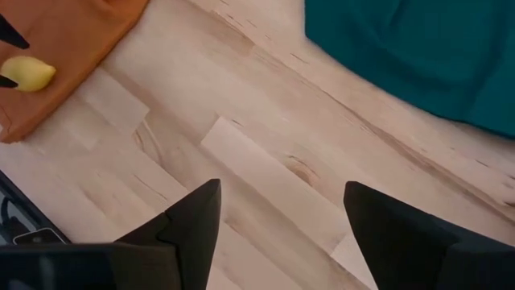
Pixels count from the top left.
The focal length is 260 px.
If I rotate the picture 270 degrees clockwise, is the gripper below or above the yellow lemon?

above

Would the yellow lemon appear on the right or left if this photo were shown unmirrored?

left

